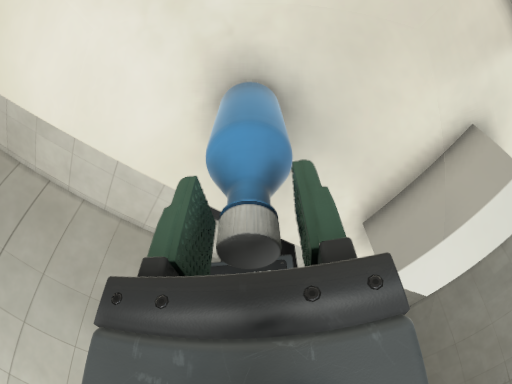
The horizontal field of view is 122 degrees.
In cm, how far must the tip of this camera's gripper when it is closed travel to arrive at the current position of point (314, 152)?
14.6

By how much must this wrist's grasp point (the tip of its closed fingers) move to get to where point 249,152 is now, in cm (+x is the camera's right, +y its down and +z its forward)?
(0.0, -2.3, -0.6)

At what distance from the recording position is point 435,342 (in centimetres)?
226.6

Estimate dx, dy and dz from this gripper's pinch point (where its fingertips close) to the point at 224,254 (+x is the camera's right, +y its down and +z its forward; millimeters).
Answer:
(-10, 25, -32)

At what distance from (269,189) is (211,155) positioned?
0.041 meters

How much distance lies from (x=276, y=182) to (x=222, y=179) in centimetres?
2.9

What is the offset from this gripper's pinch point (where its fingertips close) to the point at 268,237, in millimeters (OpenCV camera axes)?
(8, 16, -39)

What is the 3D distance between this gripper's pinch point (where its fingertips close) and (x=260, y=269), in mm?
312

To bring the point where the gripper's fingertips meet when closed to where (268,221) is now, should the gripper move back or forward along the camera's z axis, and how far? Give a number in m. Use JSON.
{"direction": "back", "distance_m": 0.032}

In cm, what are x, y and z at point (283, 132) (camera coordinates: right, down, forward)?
(1.7, -3.6, 14.3)

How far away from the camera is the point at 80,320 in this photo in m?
0.889

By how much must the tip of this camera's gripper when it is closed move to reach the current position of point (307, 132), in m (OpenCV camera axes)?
(0.056, -0.063, 0.106)

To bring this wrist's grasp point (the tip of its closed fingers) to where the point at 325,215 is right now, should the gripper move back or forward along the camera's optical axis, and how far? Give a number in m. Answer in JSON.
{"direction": "back", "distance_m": 0.045}

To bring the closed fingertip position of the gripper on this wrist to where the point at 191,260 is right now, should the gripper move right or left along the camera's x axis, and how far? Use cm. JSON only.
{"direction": "left", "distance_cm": 2.4}

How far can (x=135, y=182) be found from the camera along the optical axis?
1.261 meters

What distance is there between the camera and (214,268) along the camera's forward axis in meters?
0.428

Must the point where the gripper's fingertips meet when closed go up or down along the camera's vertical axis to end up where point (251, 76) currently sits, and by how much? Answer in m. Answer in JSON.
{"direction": "up", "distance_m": 0.105}

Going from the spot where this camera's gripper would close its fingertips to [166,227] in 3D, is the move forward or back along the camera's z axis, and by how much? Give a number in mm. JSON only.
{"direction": "back", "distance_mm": 37}

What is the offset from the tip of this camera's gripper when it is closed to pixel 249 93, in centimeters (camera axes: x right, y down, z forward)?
(-0.2, -7.6, 4.1)

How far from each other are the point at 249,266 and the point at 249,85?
0.149m
